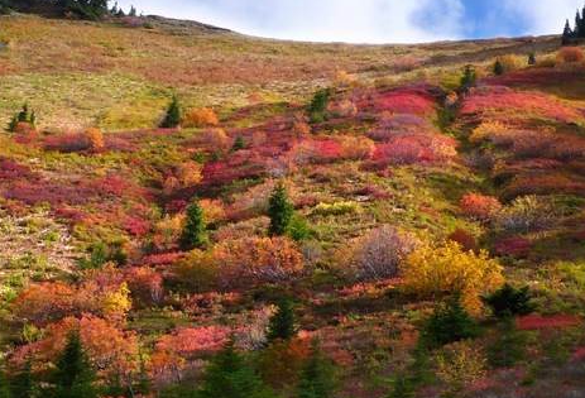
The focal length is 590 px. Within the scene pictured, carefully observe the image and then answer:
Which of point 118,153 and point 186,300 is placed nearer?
point 186,300

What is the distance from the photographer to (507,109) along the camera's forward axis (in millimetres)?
47996

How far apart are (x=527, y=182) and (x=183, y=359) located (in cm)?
2356

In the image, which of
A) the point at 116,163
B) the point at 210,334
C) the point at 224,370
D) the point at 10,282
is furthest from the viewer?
the point at 116,163

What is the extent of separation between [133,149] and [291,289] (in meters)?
22.8

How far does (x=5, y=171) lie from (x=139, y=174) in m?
7.77

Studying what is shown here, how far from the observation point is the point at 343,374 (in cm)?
1685

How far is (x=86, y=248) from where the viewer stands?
1102 inches

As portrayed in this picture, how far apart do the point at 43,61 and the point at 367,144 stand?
52290 mm

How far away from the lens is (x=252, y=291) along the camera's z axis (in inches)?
964

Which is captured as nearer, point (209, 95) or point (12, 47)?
point (209, 95)

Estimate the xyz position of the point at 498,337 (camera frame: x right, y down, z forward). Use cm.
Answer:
(641, 430, 1820)

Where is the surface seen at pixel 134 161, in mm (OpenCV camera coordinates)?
(-10787, -2630, 40696)

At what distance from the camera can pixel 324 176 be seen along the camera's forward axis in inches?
1403

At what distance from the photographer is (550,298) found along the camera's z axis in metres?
21.4

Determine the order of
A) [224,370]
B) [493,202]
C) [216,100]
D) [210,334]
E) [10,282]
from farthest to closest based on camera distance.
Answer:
[216,100] > [493,202] > [10,282] > [210,334] > [224,370]

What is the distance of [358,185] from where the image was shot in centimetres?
3419

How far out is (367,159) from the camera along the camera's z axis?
38231 mm

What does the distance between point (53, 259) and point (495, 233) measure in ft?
68.2

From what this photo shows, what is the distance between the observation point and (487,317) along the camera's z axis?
20.7 meters

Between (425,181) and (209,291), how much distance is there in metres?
15.9

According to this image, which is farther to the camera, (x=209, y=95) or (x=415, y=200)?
(x=209, y=95)

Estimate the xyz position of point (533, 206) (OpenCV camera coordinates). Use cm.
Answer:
(1251, 37, 3018)
